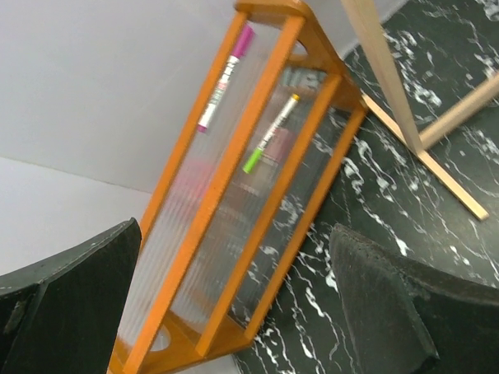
- Which direction, left or right, aligns the end effector with the purple marker seen at (x=246, y=35)? Reply in plain English.
- From the hand's current position, the purple marker seen at (x=246, y=35) is to the right.
- From the wrist camera, does the orange bar seen at (x=330, y=86) show up left or right of the gripper? Reply in plain English.
- To bring the tool in line with the orange bar seen at (x=330, y=86), nudge it right.
- How far should the end effector advance along its axis to be level with the orange bar seen at (x=330, y=86)? Reply in plain English.
- Along where the gripper points, the separation between its tips and the orange bar seen at (x=330, y=86) is 33.0 cm.
- Please estimate how far the purple marker seen at (x=246, y=35) lies ahead of the gripper tips along its pointing axis. Reply in plain English.
- The axial distance from the jaws to the purple marker seen at (x=246, y=35) is 31.2 cm.
